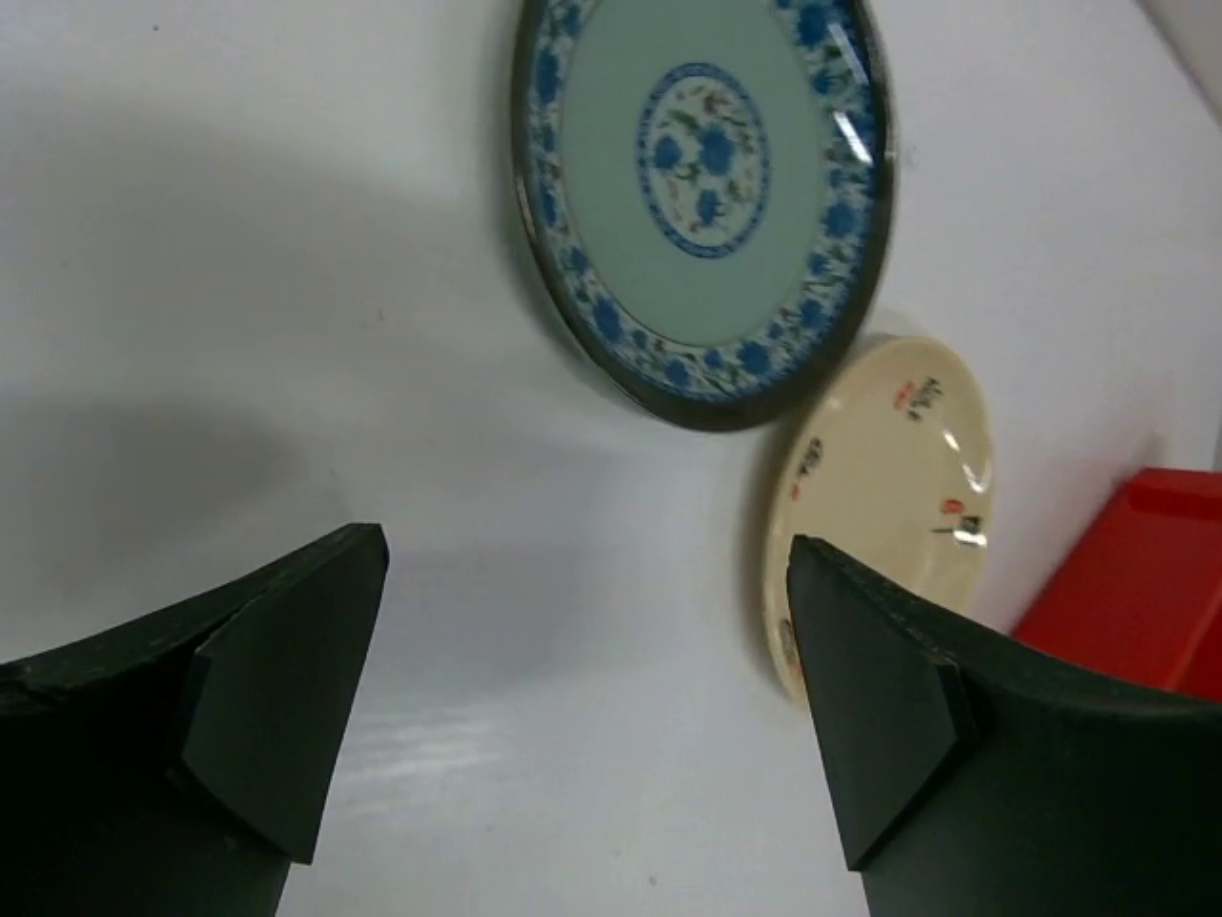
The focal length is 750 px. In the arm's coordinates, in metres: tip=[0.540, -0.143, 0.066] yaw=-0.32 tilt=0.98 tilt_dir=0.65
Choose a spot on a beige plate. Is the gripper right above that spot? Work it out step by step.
Beige plate: pixel (888, 467)
Going straight down, the gripper lands at: (468, 514)
Gap right in the picture: about 0.181 m
Gap up in the picture: about -0.002 m
Picture right, in the arm's axes = (cos(yaw), sin(yaw)) = (cos(-0.32), sin(-0.32)) = (0.949, -0.315)
Picture up, in the arm's axes = (-sin(yaw), cos(yaw)) = (0.315, 0.949)
Move = gap right * picture right + gap up * picture up = 0.181 * (0.949, -0.315) + (-0.002) * (0.315, 0.949) = (0.171, -0.059) m
Target = tip + move = (0.540, -0.143) + (0.171, -0.059) = (0.711, -0.202) m
Length of the move = sqrt(0.171^2 + (-0.059)^2) = 0.181 m
Lined up (within 0.02 m)? 0.181 >= 0.02, so no
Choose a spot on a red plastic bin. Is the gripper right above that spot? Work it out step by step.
Red plastic bin: pixel (1131, 606)
Going straight down, the gripper lands at: (468, 514)
Gap right in the picture: about 0.359 m
Gap up in the picture: about -0.086 m
Picture right, in the arm's axes = (cos(yaw), sin(yaw)) = (cos(-0.32), sin(-0.32)) = (0.949, -0.315)
Picture up, in the arm's axes = (-sin(yaw), cos(yaw)) = (0.315, 0.949)
Move = gap right * picture right + gap up * picture up = 0.359 * (0.949, -0.315) + (-0.086) * (0.315, 0.949) = (0.314, -0.195) m
Target = tip + move = (0.540, -0.143) + (0.314, -0.195) = (0.854, -0.338) m
Length of the move = sqrt(0.314^2 + (-0.195)^2) = 0.370 m
Lined up (within 0.02 m)? 0.370 >= 0.02, so no
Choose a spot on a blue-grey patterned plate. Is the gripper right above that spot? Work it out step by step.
Blue-grey patterned plate: pixel (701, 142)
Going straight down, the gripper lands at: (468, 514)
Gap right in the picture: about 0.070 m
Gap up in the picture: about 0.098 m
Picture right, in the arm's axes = (cos(yaw), sin(yaw)) = (cos(-0.32), sin(-0.32)) = (0.949, -0.315)
Picture up, in the arm's axes = (-sin(yaw), cos(yaw)) = (0.315, 0.949)
Move = gap right * picture right + gap up * picture up = 0.070 * (0.949, -0.315) + 0.098 * (0.315, 0.949) = (0.097, 0.071) m
Target = tip + move = (0.540, -0.143) + (0.097, 0.071) = (0.637, -0.072) m
Length of the move = sqrt(0.097^2 + 0.071^2) = 0.120 m
Lined up (within 0.02 m)? 0.120 >= 0.02, so no
